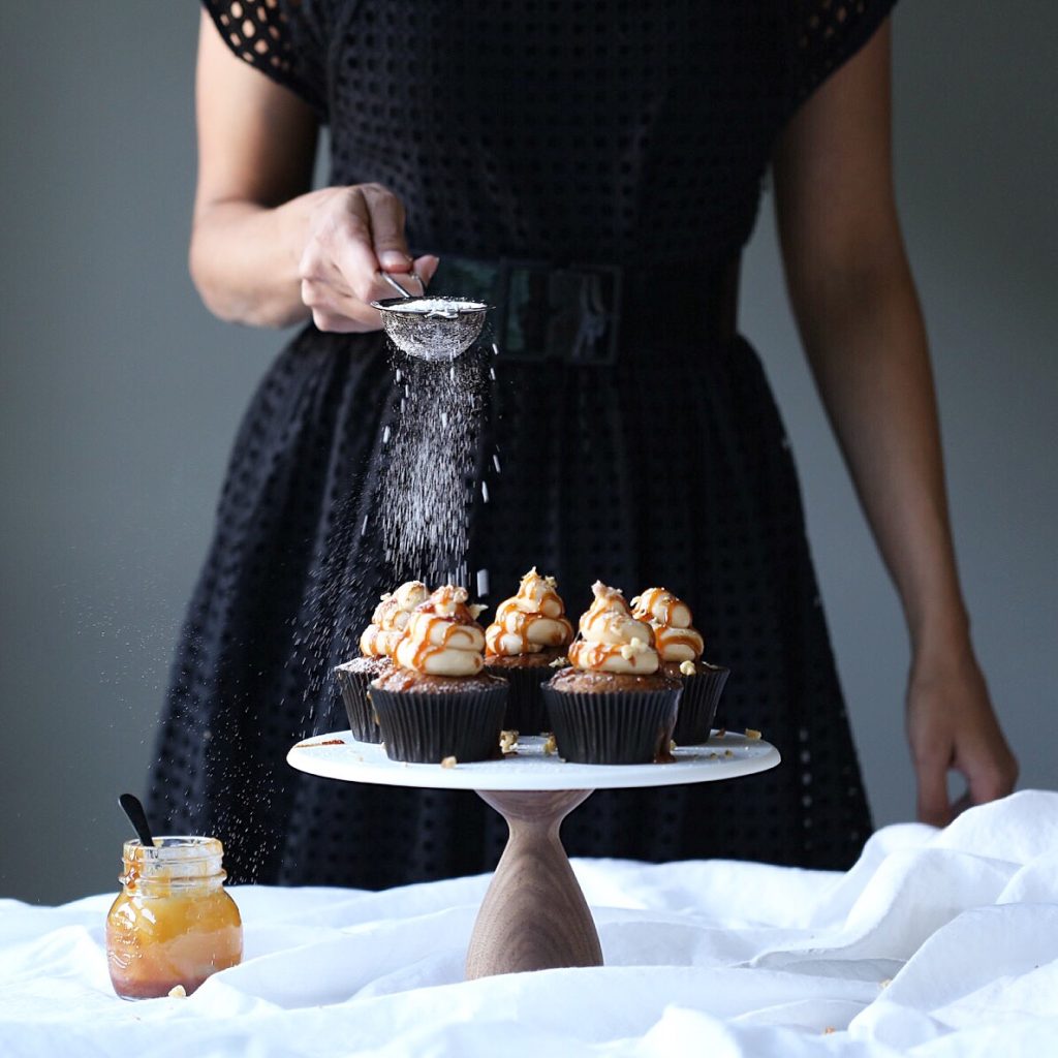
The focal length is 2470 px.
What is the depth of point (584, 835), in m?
1.74
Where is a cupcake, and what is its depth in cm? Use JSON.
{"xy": [613, 689], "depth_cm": 127.8}
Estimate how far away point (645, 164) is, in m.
1.72
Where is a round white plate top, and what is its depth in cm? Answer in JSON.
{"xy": [532, 765], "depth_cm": 127.8}
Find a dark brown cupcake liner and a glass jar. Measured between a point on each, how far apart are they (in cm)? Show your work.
Dark brown cupcake liner: pixel (612, 724), depth: about 125.4 cm
Glass jar: pixel (170, 918), depth: about 125.6 cm
Offset across the image: about 24.4 cm
Depth offset = 125.6 - 125.4 = 0.2 cm
Total distance = sqrt(offset across the image^2 + depth offset^2) = sqrt(24.4^2 + 0.2^2) = 24.4 cm
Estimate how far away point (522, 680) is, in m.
1.40
